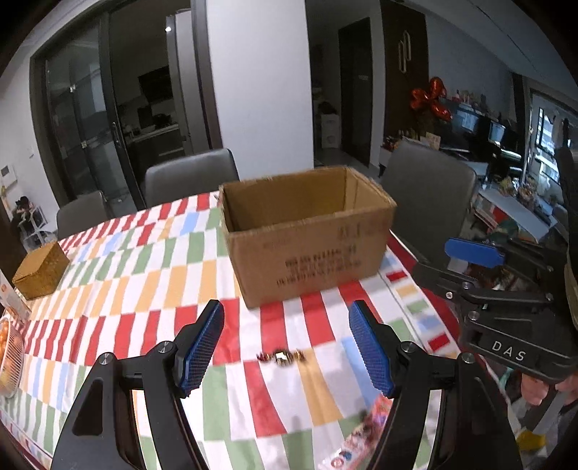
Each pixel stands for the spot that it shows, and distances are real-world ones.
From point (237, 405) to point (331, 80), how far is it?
4.002m

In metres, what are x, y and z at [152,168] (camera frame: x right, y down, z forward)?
(-0.524, -0.304, 0.717)

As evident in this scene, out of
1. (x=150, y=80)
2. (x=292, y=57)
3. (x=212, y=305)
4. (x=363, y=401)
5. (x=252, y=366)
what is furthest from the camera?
(x=150, y=80)

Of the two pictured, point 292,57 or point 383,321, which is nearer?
point 383,321

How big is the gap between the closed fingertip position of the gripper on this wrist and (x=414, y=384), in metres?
0.087

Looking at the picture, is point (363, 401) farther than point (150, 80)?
No

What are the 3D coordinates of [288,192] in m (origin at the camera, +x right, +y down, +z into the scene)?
(0.004, -0.095, 0.384)

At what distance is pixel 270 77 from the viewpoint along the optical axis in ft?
3.457

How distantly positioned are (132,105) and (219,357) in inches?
159.63

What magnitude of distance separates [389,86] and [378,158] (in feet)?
3.034

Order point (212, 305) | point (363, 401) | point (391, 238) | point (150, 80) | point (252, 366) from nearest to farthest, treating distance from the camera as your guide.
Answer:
point (212, 305) < point (363, 401) < point (252, 366) < point (391, 238) < point (150, 80)

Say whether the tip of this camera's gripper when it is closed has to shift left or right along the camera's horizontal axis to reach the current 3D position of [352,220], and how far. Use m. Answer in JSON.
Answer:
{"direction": "right", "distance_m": 0.084}

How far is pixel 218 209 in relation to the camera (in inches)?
23.60

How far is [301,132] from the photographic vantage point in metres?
1.336

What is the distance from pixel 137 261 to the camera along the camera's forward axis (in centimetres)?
45.0

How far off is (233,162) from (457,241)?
2.552ft

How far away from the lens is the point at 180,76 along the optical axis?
3.501 ft

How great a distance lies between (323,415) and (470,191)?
0.711 m

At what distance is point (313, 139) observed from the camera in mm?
1376

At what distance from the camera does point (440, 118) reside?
69.29 inches

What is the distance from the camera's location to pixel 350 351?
0.899ft

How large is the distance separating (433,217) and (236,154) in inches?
47.05

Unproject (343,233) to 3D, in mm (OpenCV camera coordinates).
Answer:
(73, -16, 280)

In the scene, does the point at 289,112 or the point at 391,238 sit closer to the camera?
the point at 391,238

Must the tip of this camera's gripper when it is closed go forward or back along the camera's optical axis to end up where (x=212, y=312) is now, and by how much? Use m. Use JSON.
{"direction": "back", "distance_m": 0.024}

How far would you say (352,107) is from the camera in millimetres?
2718

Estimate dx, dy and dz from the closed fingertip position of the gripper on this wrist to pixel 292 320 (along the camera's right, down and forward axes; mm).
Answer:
(9, 78, 191)
